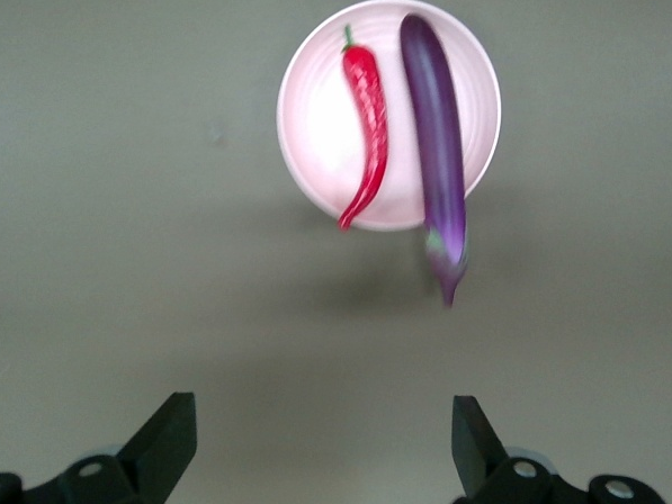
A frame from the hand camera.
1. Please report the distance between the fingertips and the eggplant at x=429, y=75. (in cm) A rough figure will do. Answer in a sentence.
From the end effector fingertips to the eggplant at x=429, y=75 it is 29 cm.
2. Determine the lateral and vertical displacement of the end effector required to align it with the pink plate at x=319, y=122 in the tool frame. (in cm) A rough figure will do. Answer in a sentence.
To center the pink plate at x=319, y=122 on the tool axis, the gripper moves 2 cm to the left and 15 cm up.
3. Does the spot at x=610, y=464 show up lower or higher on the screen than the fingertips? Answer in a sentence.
The spot at x=610, y=464 is lower in the camera image.
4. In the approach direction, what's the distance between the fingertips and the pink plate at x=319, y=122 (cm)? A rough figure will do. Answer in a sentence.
For the fingertips to be even with the pink plate at x=319, y=122, the arm must advance 25 cm.
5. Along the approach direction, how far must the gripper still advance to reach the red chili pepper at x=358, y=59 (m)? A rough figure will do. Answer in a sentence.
In the pointing direction, the distance still to close between the jaws and the red chili pepper at x=358, y=59 is 0.23 m.
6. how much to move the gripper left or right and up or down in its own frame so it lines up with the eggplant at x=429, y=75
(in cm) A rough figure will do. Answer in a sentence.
To center the eggplant at x=429, y=75 on the tool axis, the gripper moves 7 cm to the right and 18 cm up.
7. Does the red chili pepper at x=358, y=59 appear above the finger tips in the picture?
Yes.
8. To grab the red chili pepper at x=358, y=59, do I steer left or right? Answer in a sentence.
The lateral correction needed for the red chili pepper at x=358, y=59 is to the right.
